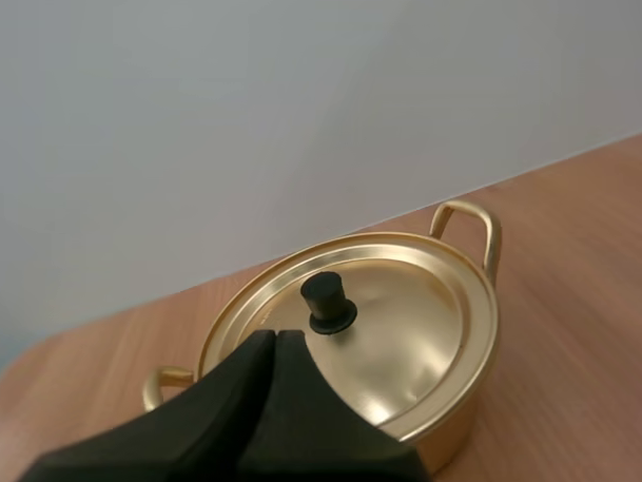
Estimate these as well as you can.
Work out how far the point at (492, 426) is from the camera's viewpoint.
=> Around 22.7 cm
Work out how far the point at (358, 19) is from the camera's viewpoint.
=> Around 34.0 cm
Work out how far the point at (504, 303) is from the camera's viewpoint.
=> Around 29.9 cm
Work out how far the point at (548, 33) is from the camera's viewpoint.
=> Around 36.3 cm
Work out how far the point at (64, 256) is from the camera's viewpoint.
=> Around 40.6 cm
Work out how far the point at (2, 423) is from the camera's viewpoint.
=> Around 45.3 cm
